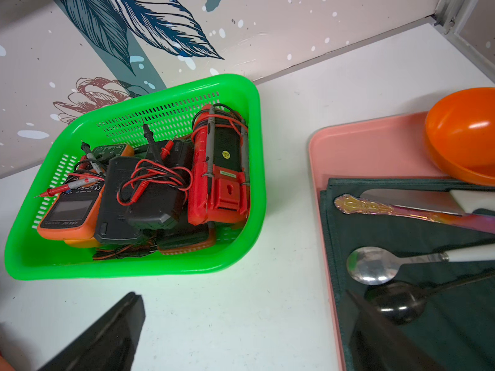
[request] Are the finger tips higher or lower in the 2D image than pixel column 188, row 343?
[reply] Higher
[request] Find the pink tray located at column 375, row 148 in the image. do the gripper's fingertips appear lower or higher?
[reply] Lower
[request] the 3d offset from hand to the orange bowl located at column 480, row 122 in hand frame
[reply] 27.9cm to the right / 3.9cm up / 18.6cm forward
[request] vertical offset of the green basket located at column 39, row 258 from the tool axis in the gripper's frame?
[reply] 13.6cm down
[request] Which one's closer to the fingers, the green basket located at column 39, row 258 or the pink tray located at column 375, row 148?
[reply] The pink tray
